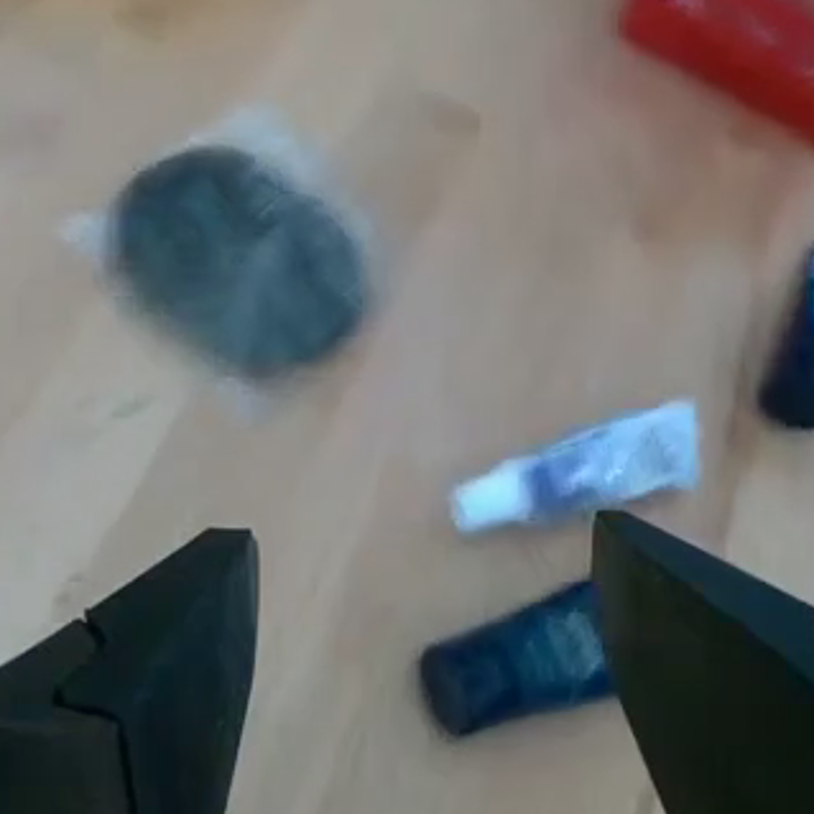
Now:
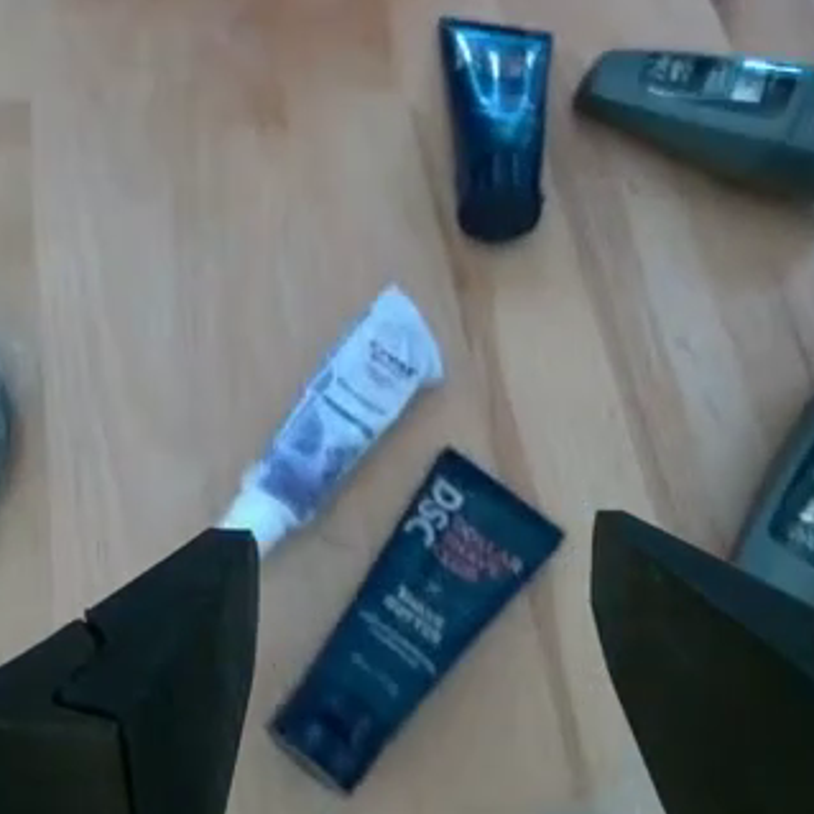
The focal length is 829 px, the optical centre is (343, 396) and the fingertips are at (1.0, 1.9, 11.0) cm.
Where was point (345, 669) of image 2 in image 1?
[514, 643]
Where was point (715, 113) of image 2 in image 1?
out of view
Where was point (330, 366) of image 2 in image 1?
[611, 426]
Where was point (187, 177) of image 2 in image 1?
[568, 237]
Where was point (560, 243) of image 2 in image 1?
out of view
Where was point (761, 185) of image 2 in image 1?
out of view
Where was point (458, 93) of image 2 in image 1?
[806, 296]
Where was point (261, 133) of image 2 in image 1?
[637, 243]
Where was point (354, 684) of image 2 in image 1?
[515, 657]
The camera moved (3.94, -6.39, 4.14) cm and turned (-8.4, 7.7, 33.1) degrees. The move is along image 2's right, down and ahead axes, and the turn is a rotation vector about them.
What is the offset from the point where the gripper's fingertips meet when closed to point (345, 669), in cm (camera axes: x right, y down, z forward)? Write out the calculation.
In image 1: (514, 643)
Lens distortion: small
With the camera's turn undone = (514, 643) rotated by (8.4, -7.7, -33.1) degrees = (471, 422)
Parallax in y = 422 − 669 = -247 px
Pixels from centre = 422 − 396 = 26 px
Depth = (focal length × move down − pixels from centre × move ahead) ÷ parallax = (829 × (-6.39) − 26 × 4.14) ÷ (-247) = (-5297.31 − 107.64) ÷ (-247) = -5404.95 ÷ (-247) = 21.9 cm
Right of the camera = (x − centre x) × depth ÷ focal length = (345 − 343) × 21.9 ÷ 829 = 0.1 cm
Down from the camera = (y − centre y) × depth ÷ focal length = (669 − 396) × 21.9 ÷ 829 = 7.2 cm
From the fingertips = (right, down, depth) − fingertips = (0.1, 7.2, 21.9) − (1.0, 1.9, 11.0) = (-0.9, 5.3, 10.9) cm
Between the fingers? no
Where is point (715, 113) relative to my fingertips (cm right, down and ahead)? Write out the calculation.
In image 1: out of view, so can't triangulate
Depth by eye ≈ 28.6 cm
Right of the camera ≈ 13.0 cm
Down from the camera ≈ -9.9 cm
From the fingertips = (right, down, depth) − fingertips = (13.0, -9.9, 28.6) − (1.0, 1.9, 11.0) = (12.0, -11.8, 17.6) cm
Between the fingers? no
